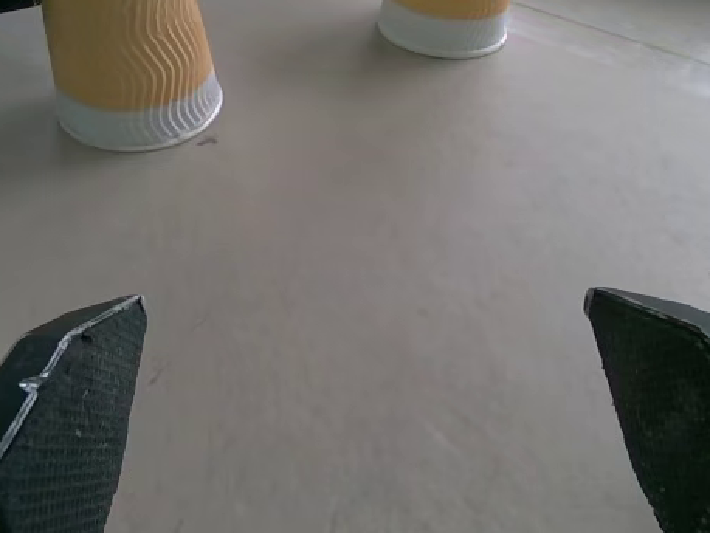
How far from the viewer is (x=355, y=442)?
0.177 m

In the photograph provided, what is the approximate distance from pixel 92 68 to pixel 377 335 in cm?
15.0

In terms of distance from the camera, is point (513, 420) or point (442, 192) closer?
point (513, 420)

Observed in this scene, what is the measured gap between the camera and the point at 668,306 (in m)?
0.088

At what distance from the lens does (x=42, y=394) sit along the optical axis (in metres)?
0.066

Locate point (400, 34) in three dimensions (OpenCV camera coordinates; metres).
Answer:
(0.024, -0.122, 0.318)

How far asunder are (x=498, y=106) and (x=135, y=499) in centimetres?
23.1

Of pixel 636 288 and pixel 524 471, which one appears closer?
pixel 524 471

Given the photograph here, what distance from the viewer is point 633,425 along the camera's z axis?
91mm

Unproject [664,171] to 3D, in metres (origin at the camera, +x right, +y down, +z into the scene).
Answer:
(0.132, -0.041, 0.269)

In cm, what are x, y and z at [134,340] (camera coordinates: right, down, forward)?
(-3.5, 1.2, 9.4)

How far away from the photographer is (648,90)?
31.2 cm

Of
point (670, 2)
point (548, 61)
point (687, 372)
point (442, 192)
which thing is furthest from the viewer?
point (670, 2)

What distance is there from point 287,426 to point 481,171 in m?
0.140

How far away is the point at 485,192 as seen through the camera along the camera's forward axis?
25.1cm

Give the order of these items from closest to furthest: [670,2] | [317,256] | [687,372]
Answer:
[687,372] < [317,256] < [670,2]

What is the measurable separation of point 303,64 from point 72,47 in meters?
0.119

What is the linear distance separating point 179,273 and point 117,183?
0.057m

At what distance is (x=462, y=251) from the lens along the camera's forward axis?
0.748 ft

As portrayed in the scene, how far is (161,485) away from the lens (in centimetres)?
16.4

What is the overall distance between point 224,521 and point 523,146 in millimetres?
199

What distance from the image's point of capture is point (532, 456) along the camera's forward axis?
0.586 feet

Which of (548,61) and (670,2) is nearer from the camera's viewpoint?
(548,61)
